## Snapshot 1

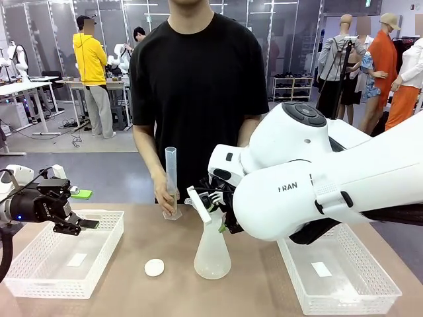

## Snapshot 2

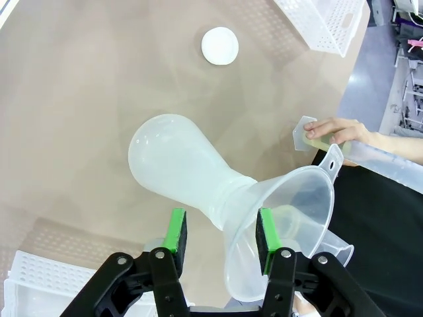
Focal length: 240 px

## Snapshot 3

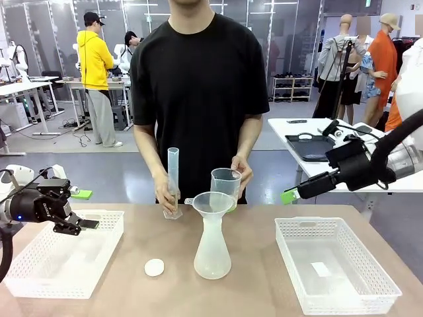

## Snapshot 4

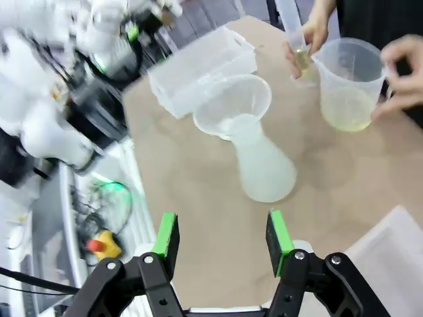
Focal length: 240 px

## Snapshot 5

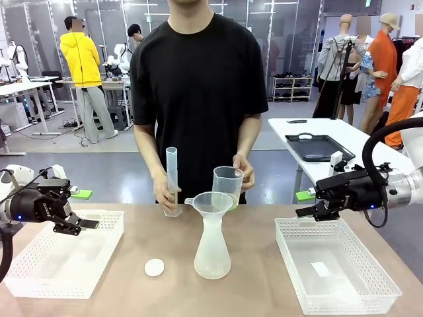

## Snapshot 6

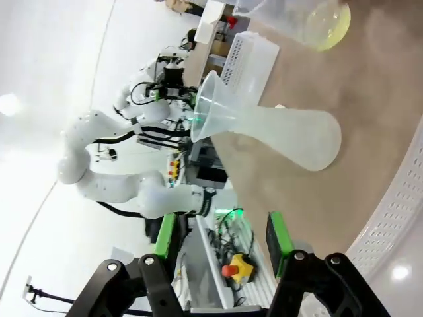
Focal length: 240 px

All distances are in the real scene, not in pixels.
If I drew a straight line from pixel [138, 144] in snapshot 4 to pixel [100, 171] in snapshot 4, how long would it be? 220 mm
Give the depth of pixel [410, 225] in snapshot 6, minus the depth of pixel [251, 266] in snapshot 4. -181 mm
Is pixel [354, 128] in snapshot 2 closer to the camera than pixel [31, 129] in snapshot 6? yes
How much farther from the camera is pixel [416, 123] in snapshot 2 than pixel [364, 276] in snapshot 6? 3670 mm
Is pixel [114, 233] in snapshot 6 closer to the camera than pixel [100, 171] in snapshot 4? no
